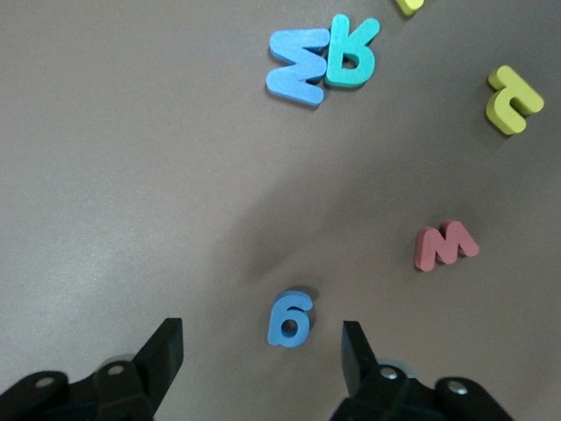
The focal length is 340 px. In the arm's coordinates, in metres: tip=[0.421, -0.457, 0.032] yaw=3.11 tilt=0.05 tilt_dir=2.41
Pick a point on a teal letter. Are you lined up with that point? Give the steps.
Teal letter: at (351, 47)
Spot straight below the gripper: (263, 309)
Offset right in the image ≈ 0.051 m
Offset up in the image ≈ 0.147 m
Image right, in the arm's axes = (cos(yaw), sin(yaw)) = (cos(3.11), sin(3.11)) = (-1.000, 0.032)
Image up, in the arm's axes = (-sin(yaw), cos(yaw)) = (-0.032, -1.000)
Move = offset right · image right + offset up · image up = 0.051 · (-1.000, 0.032) + 0.147 · (-0.032, -1.000) = (-0.056, -0.145) m
Target = tip + move = (0.421, -0.457) + (-0.056, -0.145) = (0.365, -0.602) m
Distance to move = √((-0.056)² + (-0.145)²) = 0.155 m
Lined up (within 0.02 m)? 0.155 ≥ 0.02, so no
